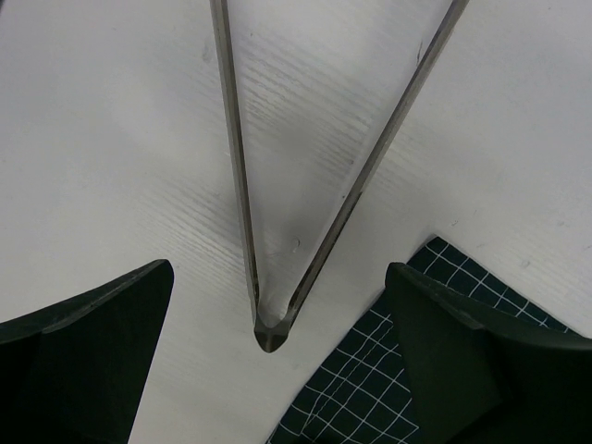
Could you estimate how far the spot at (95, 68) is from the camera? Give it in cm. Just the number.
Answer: 18.7
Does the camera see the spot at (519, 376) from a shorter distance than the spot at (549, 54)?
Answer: yes
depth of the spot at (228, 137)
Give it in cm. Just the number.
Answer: 19.5
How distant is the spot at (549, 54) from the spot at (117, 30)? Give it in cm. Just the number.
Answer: 21.9
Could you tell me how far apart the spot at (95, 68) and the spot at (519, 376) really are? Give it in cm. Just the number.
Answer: 21.9
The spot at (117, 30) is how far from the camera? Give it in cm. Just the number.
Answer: 18.2
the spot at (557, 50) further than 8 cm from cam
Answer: yes
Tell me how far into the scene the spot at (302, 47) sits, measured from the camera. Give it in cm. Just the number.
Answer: 18.2
